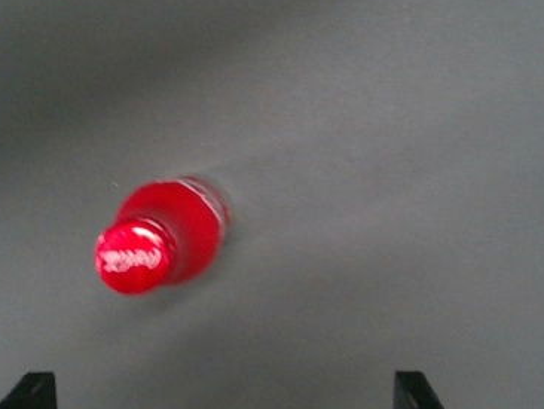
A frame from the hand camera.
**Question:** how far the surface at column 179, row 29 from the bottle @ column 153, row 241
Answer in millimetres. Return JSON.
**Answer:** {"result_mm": 218}

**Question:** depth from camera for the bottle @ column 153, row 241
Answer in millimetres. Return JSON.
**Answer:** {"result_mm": 202}

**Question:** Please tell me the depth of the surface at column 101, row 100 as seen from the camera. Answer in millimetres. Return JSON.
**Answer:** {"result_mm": 377}

